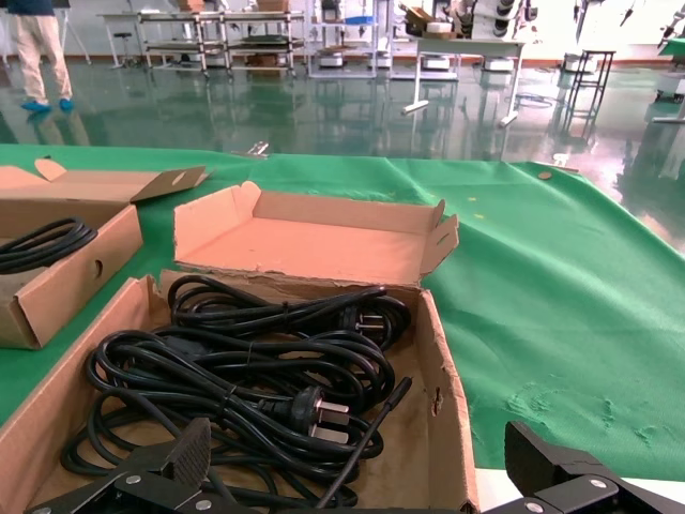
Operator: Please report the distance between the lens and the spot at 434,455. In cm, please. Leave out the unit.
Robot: 24.9
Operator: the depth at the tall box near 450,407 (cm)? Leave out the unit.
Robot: 24.0
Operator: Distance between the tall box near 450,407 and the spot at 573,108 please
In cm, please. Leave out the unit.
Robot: 404.2
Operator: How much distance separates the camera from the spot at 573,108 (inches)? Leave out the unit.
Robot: 139.5
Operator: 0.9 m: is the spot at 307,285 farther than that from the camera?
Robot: no
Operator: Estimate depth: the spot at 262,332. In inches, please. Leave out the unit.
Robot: 13.2
